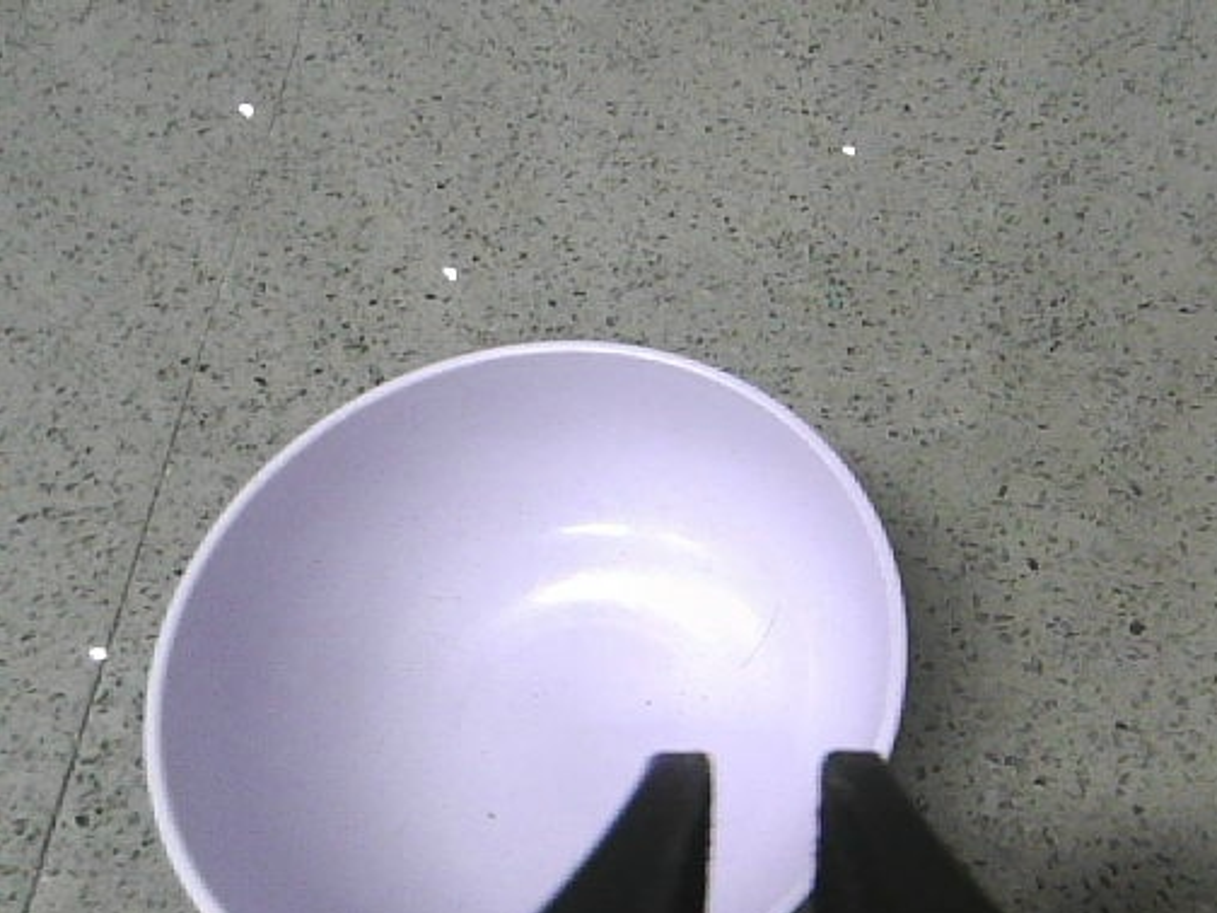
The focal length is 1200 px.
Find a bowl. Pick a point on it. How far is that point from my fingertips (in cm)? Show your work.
Where the fingertips would meet: pixel (770, 839), depth ≈ 12.0 cm
Bowl: pixel (546, 566), depth ≈ 26.6 cm
Forward = object depth − fingertip depth = 26.6 − 12.0 = 14.6 cm
Right of the fingertips ≈ -4.9 cm
Down from the fingertips ≈ -2.4 cm
Total distance = √(forward² + right² + down²) = √(14.6² + (-4.9)² + (-2.4)²) = 15.6 cm
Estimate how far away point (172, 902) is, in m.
0.250
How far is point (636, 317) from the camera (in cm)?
32.5
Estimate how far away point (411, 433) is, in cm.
24.6
